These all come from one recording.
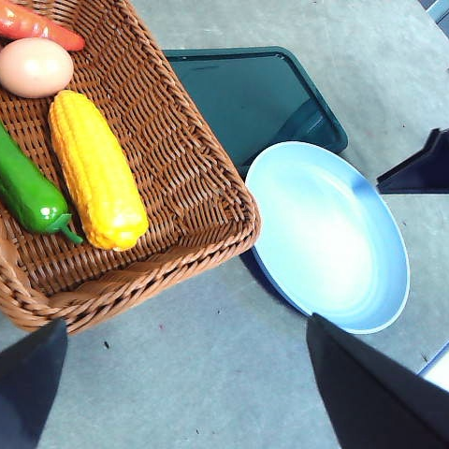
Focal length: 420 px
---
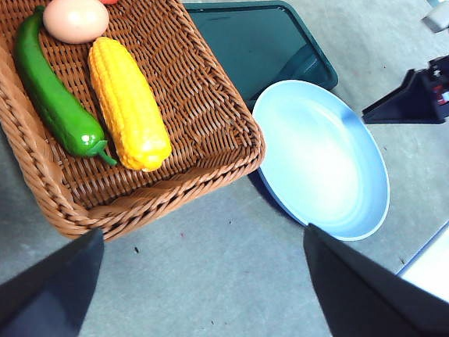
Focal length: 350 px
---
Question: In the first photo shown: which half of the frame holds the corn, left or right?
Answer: Left.

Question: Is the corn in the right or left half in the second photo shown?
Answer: Left.

